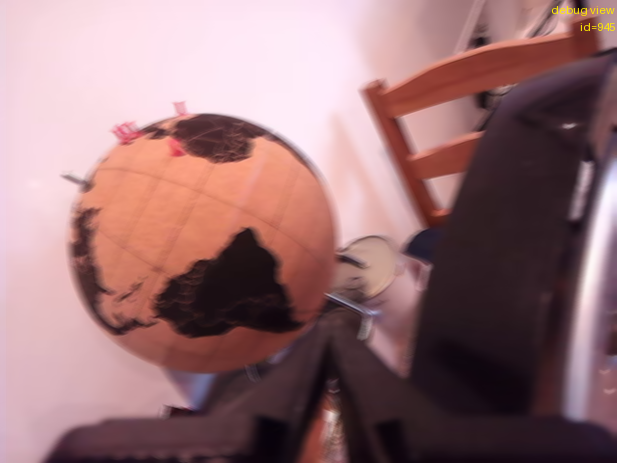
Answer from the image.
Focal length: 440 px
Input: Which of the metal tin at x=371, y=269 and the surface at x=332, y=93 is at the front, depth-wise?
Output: The metal tin at x=371, y=269
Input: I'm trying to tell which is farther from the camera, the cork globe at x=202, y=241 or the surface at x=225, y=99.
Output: The surface at x=225, y=99
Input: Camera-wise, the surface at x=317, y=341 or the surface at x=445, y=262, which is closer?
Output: The surface at x=317, y=341
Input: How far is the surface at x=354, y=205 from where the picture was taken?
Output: Roughly 76.4 centimeters
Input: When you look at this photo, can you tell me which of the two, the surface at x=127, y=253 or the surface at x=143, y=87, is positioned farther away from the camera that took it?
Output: The surface at x=143, y=87
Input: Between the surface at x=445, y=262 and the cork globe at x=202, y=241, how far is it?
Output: Roughly 20.9 centimeters
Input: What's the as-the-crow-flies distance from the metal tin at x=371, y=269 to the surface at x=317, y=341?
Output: Roughly 41.2 centimeters
